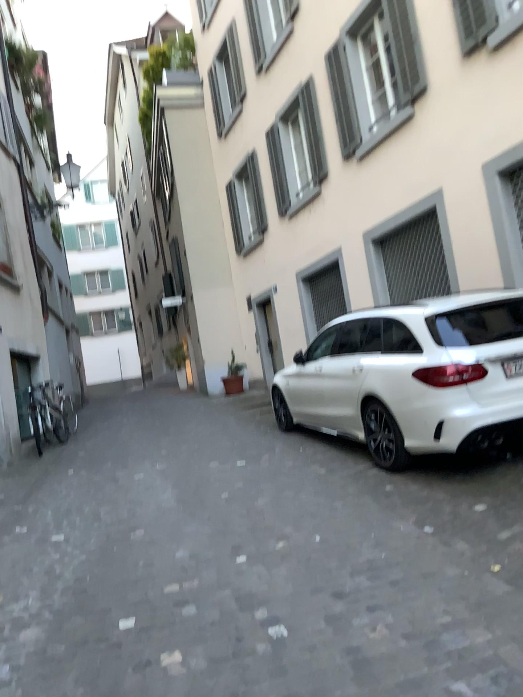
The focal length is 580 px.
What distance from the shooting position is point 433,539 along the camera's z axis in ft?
11.7

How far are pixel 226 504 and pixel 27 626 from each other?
2037mm

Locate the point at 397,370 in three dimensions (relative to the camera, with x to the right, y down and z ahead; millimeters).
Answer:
(1142, 244, 4828)

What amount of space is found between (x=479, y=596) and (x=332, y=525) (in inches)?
53.7

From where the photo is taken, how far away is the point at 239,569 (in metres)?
3.46

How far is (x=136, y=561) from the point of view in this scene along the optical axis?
149 inches

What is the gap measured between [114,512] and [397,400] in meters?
2.58

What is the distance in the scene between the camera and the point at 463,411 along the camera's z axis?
425cm

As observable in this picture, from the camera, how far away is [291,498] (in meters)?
4.79

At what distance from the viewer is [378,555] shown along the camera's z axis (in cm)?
343

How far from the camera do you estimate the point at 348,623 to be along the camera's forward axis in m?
2.67

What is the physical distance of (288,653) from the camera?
8.14 feet

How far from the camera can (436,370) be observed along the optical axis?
4.46 meters

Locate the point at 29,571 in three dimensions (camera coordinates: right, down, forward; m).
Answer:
(-1.52, 1.52, 3.83)

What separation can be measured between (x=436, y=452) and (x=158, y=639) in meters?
2.59

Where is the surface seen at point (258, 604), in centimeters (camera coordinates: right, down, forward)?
(-1, 135, 297)
